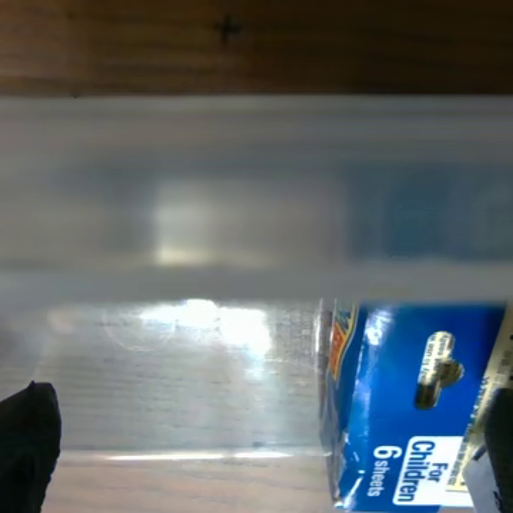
Operator: Quick one: fingertip distance to the white printed label located at x=426, y=469?
A. 0.053 m
B. 0.031 m
C. 0.018 m
Robot: A.
Operator: How far forward along the gripper's axis does the blue pack located at x=411, y=351 sit relative to the gripper's fingertips, in meters?
Robot: 0.016 m
Operator: The blue pack located at x=411, y=351 left of the gripper?
A. No
B. Yes
Robot: A.
Operator: Give the up/down error between the gripper's forward axis and the blue pack located at x=411, y=351, measured in the wrist camera view. Measure in meters.
Robot: up 0.007 m
